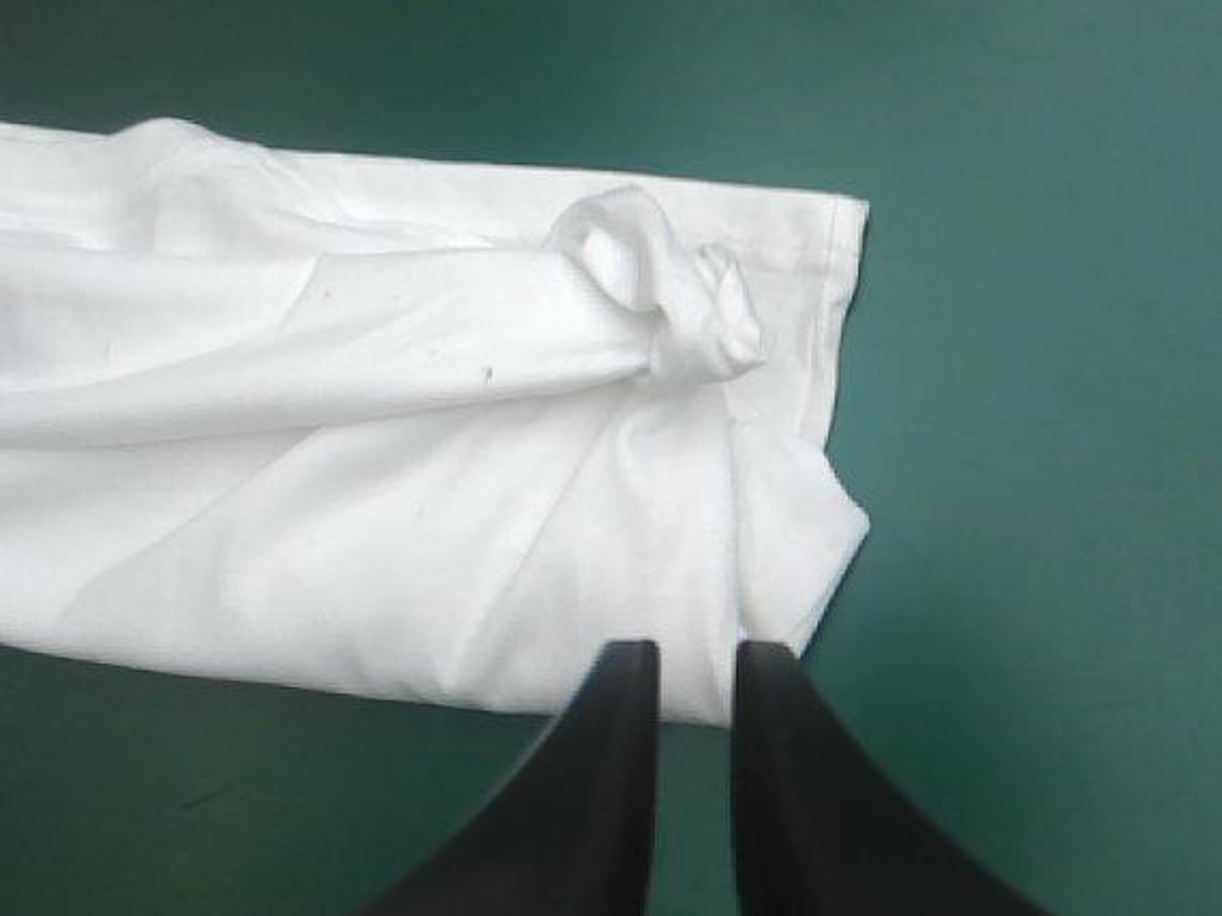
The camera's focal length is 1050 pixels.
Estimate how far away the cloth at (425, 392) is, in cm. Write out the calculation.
Real size: about 14.9 cm
Edges: (391, 696), (451, 166)
Size in the image = sqrt((451 - 391)^2 + (696 - 166)^2) = 533 px
Distance = focal length * real size / size in the image = 1050 * 14.9 / 533 = 29.4 cm
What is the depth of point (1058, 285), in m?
0.266
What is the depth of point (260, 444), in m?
0.299
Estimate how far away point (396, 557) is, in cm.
27.8
